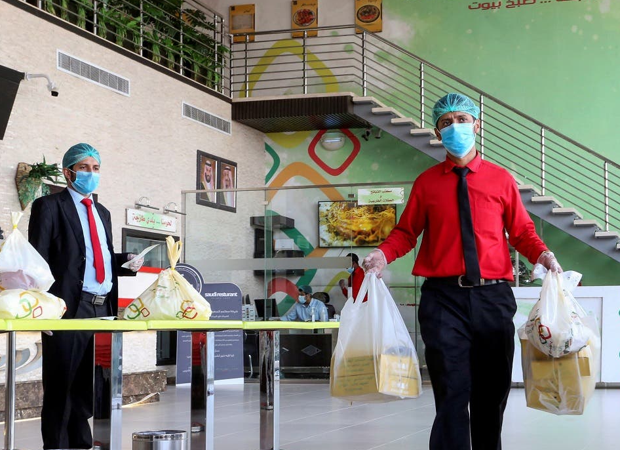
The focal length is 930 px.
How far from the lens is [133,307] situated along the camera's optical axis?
3.43 m

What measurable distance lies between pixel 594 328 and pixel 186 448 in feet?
5.34

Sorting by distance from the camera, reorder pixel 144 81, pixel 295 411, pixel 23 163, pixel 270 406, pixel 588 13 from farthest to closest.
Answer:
pixel 588 13
pixel 144 81
pixel 23 163
pixel 295 411
pixel 270 406

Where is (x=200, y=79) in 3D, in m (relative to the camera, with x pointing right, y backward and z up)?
(-1.49, -12.71, 1.98)

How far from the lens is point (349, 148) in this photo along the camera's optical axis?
1340cm

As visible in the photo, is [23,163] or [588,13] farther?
[588,13]

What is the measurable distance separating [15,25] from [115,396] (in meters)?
6.27

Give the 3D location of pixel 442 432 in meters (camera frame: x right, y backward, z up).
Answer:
(0.47, -3.27, -0.74)

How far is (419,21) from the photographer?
43.5 ft

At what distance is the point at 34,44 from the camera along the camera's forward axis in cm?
894

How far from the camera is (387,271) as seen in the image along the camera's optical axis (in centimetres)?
1017

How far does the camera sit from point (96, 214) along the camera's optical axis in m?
4.02

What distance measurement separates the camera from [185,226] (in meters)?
11.3

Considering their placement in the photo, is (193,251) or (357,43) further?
(357,43)

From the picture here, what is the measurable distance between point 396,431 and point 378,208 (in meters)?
4.84

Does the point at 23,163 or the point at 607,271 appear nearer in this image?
the point at 23,163

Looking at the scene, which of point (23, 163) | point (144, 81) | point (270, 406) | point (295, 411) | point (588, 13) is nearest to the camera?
point (270, 406)

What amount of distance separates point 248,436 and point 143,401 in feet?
8.39

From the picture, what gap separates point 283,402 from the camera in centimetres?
820

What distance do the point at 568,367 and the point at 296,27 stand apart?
1106 centimetres

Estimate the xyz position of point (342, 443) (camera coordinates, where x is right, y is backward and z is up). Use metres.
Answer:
(0.19, -5.30, -1.26)

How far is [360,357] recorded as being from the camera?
3.40 m

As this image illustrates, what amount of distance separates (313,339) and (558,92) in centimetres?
515
